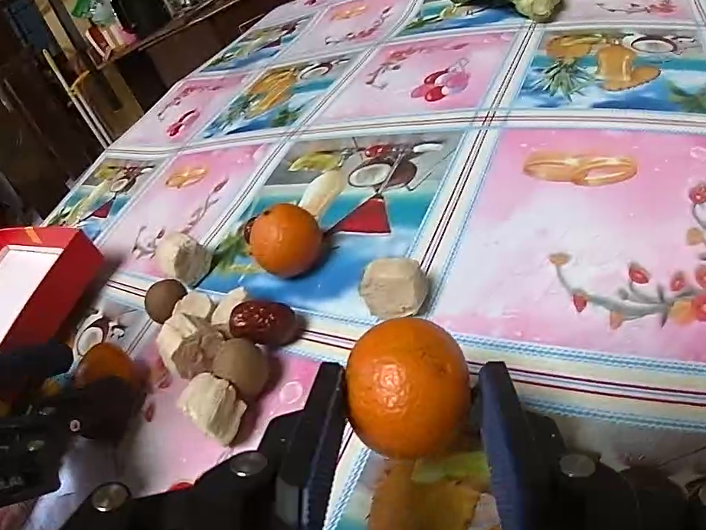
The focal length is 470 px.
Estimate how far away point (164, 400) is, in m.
0.19
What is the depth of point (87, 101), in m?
1.69
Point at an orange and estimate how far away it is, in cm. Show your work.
Location: (407, 377)
Edges: (401, 318), (414, 458)
Apparent size = sqrt((414 - 401)^2 + (458 - 318)^2) = 141 px
Real size: about 3.4 cm
Distance from the camera = focal length * real size / apparent size = 470 * 3.4 / 141 = 11.3 cm
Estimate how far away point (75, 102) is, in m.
1.63
